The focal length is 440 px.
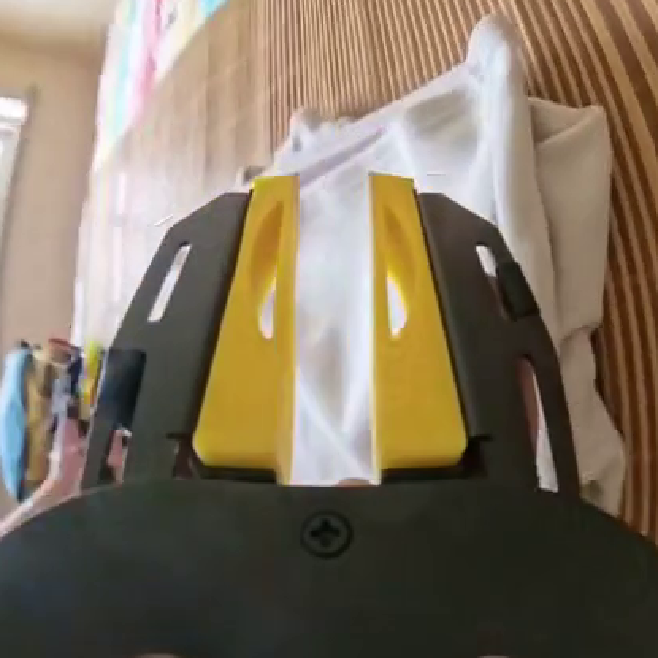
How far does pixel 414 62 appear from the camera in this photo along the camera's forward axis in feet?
0.978

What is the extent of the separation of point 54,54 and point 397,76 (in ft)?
7.093

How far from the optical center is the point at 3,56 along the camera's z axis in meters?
1.465

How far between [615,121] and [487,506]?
9.12 inches

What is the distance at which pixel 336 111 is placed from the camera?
1.235ft

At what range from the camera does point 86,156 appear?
1.775m

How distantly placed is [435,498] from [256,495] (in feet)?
0.075

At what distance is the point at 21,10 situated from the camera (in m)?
1.269

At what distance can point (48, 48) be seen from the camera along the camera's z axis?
60.91 inches

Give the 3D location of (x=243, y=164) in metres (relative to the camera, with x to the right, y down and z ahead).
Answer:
(-0.110, -0.204, 0.528)

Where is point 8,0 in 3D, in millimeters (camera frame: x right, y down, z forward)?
(-1383, -1245, 1204)

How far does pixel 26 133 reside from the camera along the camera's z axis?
1.613 meters

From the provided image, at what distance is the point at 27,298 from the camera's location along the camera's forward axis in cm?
171.5

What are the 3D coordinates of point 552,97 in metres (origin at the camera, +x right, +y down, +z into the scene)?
(0.135, -0.128, 0.217)

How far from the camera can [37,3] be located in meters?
1.256
